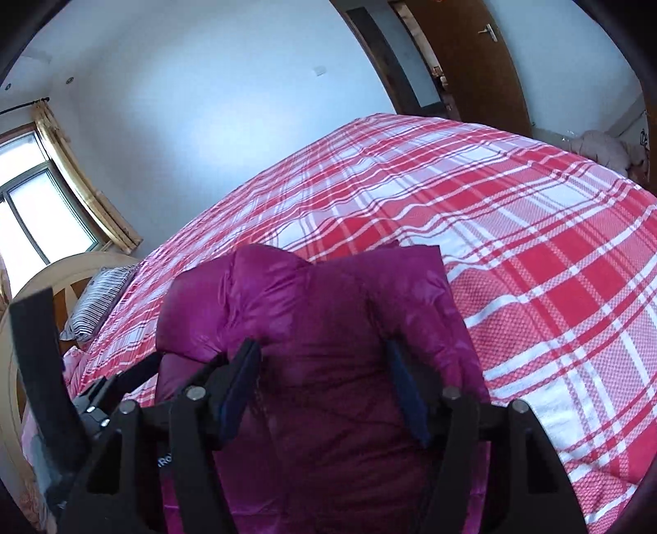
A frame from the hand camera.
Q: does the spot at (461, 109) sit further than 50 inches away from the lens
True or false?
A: True.
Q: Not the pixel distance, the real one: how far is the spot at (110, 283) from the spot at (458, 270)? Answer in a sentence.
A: I get 60.9 inches.
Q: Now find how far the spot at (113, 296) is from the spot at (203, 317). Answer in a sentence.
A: It's about 52.5 inches.
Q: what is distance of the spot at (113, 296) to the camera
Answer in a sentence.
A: The camera is 39.1 inches from the spot at (113, 296).
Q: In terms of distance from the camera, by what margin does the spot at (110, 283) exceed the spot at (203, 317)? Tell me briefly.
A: By about 35.4 inches.
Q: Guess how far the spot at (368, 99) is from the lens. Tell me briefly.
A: Looks like 64.9 inches.
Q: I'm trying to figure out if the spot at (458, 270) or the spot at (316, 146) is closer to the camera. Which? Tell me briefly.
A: The spot at (458, 270), it seems.
